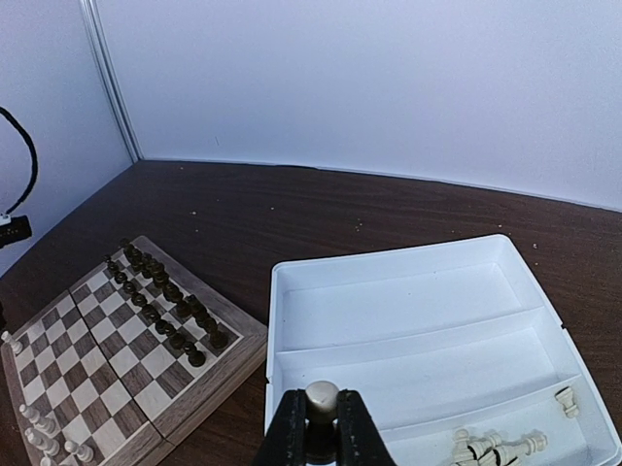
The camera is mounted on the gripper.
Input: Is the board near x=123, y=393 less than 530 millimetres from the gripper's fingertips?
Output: Yep
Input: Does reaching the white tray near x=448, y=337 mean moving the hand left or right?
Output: Right
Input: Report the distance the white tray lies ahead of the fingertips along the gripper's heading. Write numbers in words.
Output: One hundred fifty-two millimetres
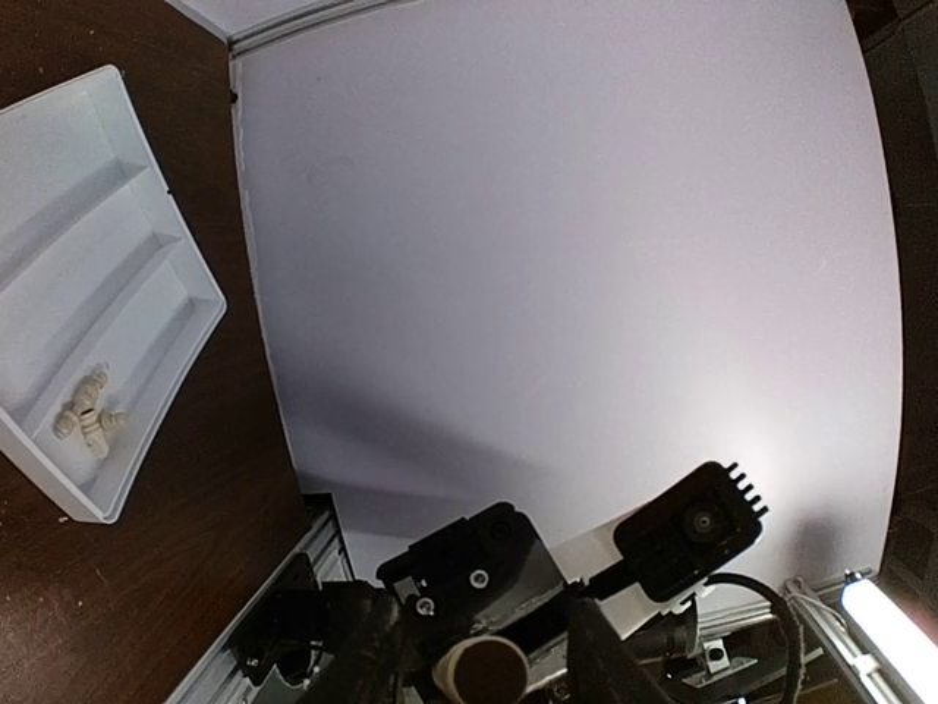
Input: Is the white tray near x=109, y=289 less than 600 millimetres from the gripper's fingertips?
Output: Yep
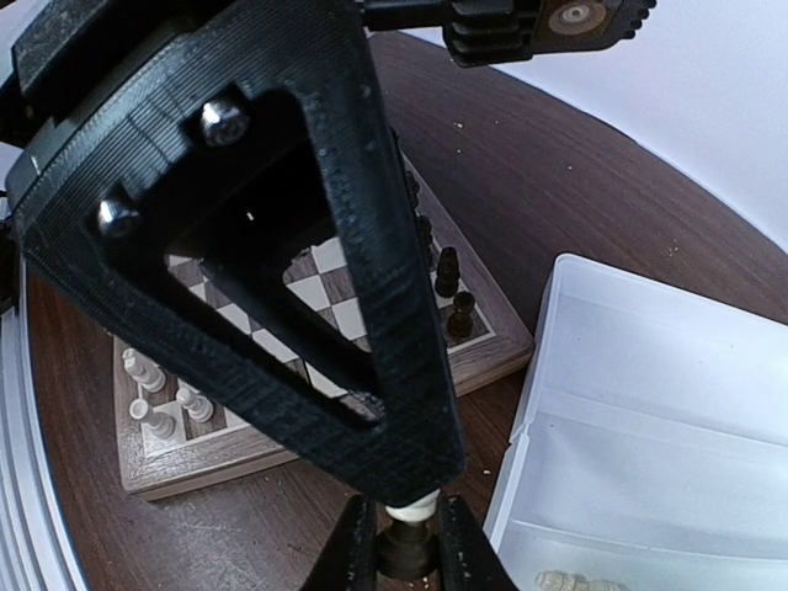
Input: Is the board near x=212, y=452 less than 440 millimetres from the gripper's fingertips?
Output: Yep
